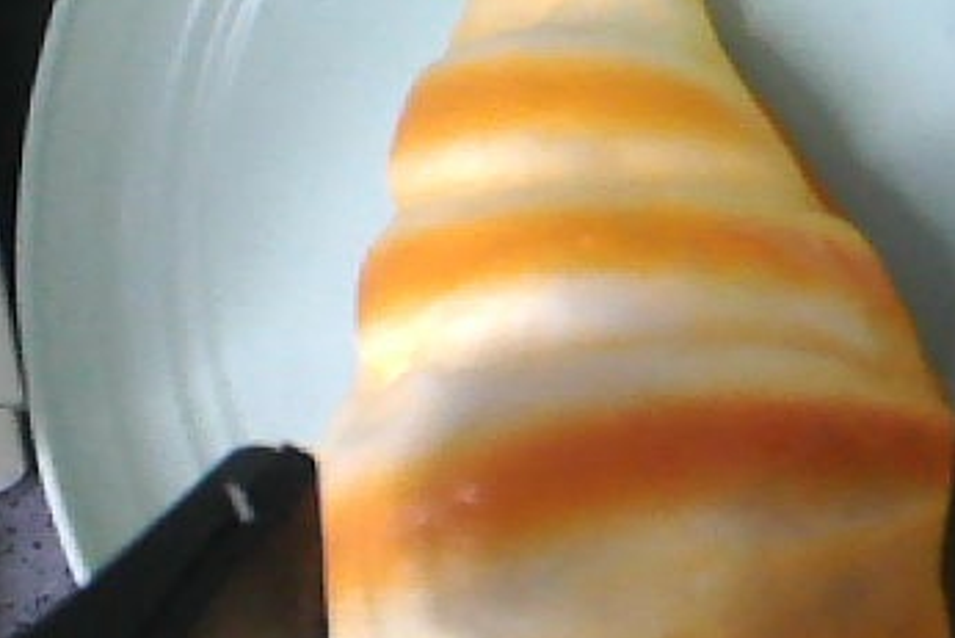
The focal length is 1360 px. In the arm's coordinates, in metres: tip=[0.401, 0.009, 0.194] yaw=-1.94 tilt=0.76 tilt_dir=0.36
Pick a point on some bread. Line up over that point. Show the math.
Bread: at (641, 451)
Where the gripper would land: (706, 525)
Gap right in the image ≈ -0.006 m
Gap up in the image ≈ 0.007 m
Image right, in the arm's axes = (cos(yaw), sin(yaw)) = (cos(-1.94), sin(-1.94)) = (-0.361, -0.933)
Image up, in the arm's axes = (-sin(yaw), cos(yaw)) = (0.933, -0.361)
Move = gap right × image right + gap up × image up = -0.006 × (-0.361, -0.933) + 0.007 × (0.933, -0.361) = (0.009, 0.003) m
New position = tip + move = (0.401, 0.009) + (0.009, 0.003) = (0.410, 0.012) m
Length of the move = √(0.009² + 0.003²) = 0.009 m
Lined up to begin with (within 0.02 m)? 0.009 < 0.02, so yes
